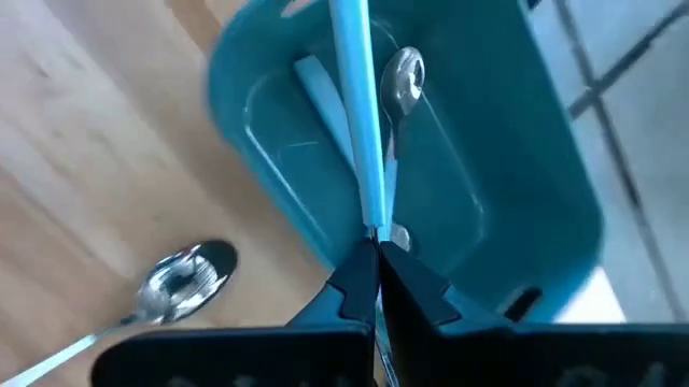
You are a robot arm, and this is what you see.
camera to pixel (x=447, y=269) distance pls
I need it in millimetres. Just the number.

240

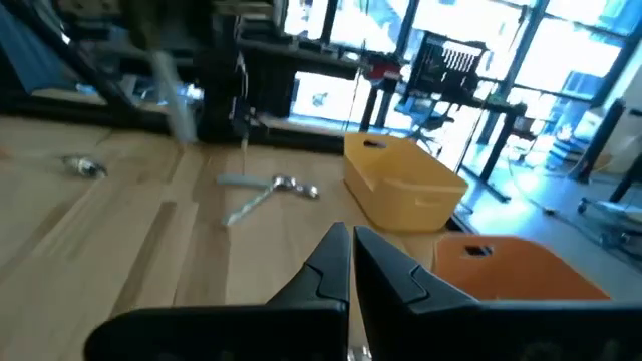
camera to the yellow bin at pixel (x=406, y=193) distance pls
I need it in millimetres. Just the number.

419

